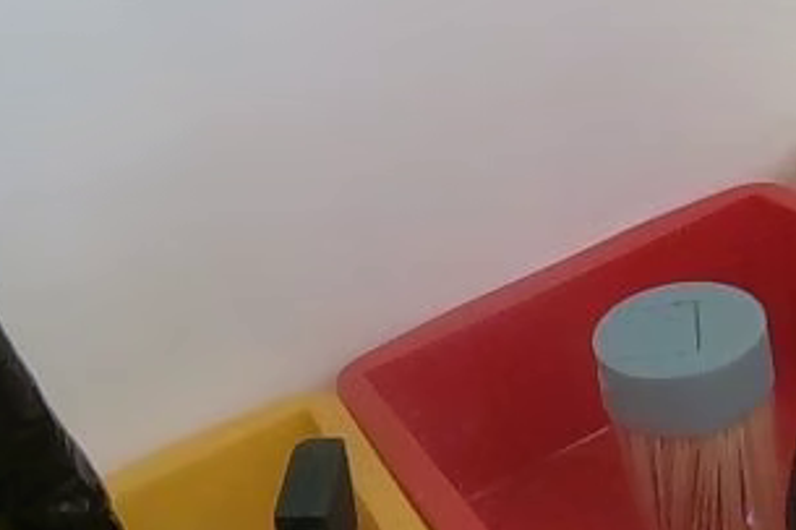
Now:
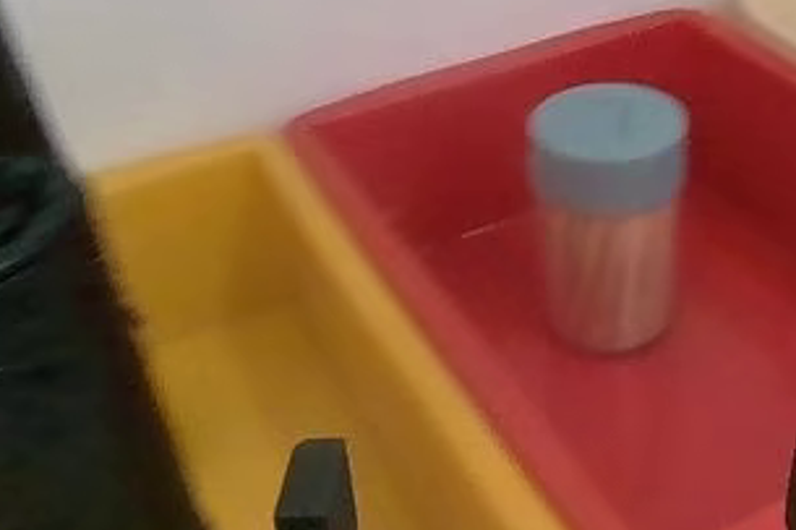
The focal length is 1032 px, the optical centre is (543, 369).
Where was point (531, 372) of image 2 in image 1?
out of view
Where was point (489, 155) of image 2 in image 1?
[559, 372]
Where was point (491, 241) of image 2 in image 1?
[575, 463]
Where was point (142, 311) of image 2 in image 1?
out of view
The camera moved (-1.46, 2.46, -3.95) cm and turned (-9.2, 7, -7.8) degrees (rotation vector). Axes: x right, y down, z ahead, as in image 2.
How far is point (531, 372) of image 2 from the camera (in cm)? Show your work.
Same point in image 1: out of view, so can't triangulate
Depth by eye ≈ 37.7 cm
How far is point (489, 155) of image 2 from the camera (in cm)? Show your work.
Same point in image 1: (559, 372)
Lens distortion: small
Corrected for the turn = (559, 372) rotated by (9.2, -7, 7.8) degrees = (443, 198)
Shift in x = 443 - 489 = -46 px
Pixels from centre = 443 - 543 = -100 px
Depth = (focal length * move right - pixels from centre * move ahead) / shift = (1032 * (-1.46) - (-100) * (-3.95)) / (-46) = (-1506.72 - 395) / (-46) = -1901.72 / (-46) = 41.3 cm
